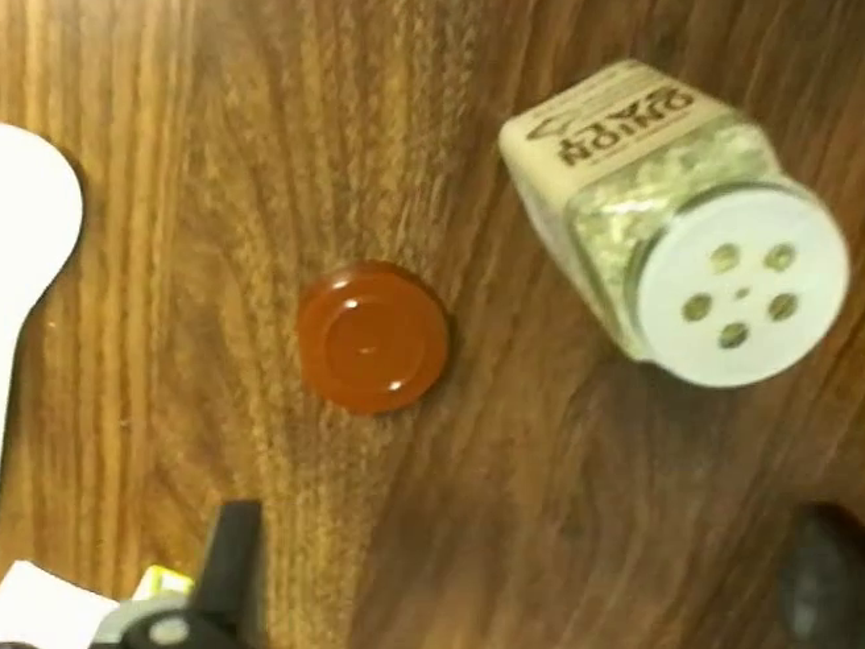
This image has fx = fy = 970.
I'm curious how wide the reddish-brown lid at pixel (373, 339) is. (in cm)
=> 4.4 centimetres.
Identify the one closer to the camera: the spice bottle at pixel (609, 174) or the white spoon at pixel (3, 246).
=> The spice bottle.
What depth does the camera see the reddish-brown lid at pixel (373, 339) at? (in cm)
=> 28.1 centimetres.
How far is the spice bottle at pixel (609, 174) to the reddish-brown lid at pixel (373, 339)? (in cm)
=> 9.6 centimetres.
